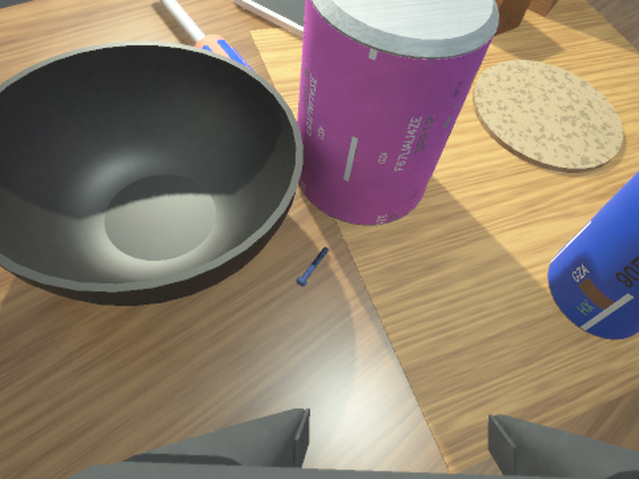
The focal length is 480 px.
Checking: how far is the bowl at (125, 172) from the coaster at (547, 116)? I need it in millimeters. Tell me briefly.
Around 259 millimetres.
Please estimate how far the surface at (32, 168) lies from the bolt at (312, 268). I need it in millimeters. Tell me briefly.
About 132 millimetres apart.
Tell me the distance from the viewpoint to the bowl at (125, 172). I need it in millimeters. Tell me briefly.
It's 249 millimetres away.
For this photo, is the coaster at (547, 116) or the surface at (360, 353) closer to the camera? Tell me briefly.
The surface at (360, 353) is closer to the camera.
